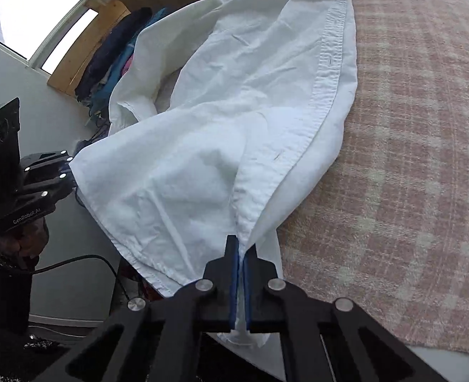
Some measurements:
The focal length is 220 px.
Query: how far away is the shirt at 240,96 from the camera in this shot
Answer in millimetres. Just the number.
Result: 230
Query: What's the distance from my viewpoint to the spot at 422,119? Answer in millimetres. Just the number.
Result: 119
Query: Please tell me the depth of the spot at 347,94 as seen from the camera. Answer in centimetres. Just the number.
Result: 16.2
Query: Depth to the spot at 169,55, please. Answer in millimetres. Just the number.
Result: 333
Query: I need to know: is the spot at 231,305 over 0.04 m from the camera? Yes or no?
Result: Yes.
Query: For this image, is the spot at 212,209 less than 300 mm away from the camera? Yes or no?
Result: Yes.
